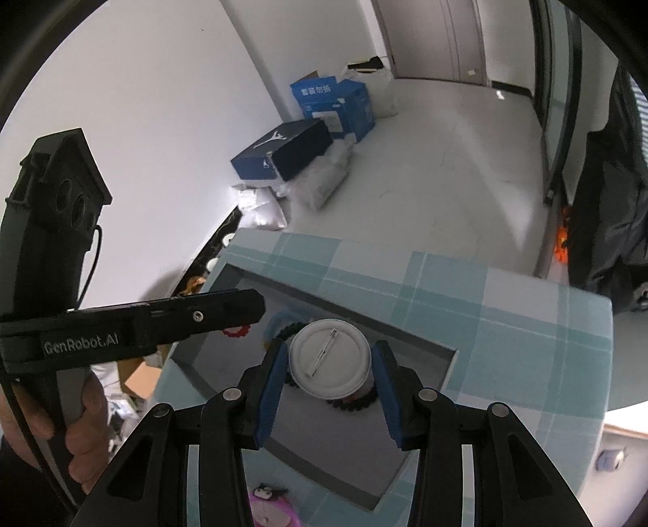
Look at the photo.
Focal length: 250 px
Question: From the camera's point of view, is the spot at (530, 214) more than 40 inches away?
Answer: no

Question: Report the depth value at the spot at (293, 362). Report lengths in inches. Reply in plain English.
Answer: 4.7 inches or so.

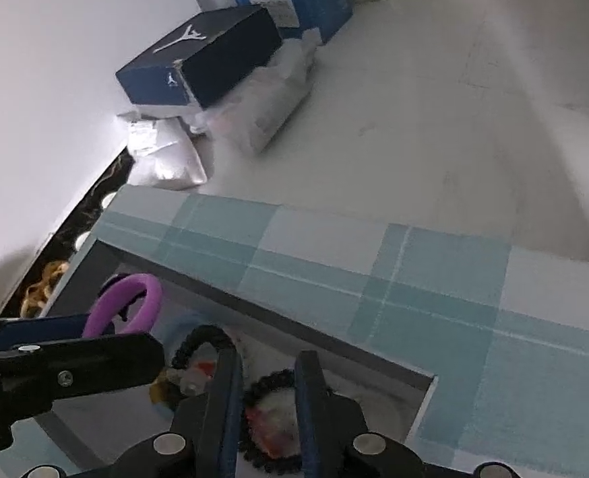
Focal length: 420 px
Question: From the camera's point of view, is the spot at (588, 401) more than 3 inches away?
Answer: yes

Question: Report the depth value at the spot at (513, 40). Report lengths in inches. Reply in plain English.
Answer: 39.1 inches or so.

